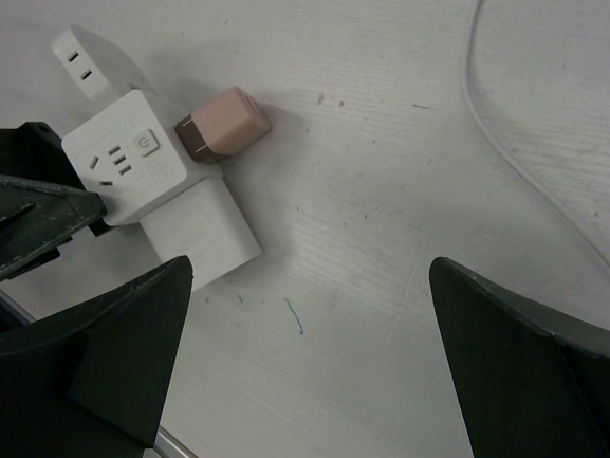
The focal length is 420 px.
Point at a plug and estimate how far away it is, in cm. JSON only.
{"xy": [97, 65], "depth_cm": 24.3}
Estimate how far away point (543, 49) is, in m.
0.19
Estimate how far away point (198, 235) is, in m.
0.25
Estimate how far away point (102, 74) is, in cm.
24.2
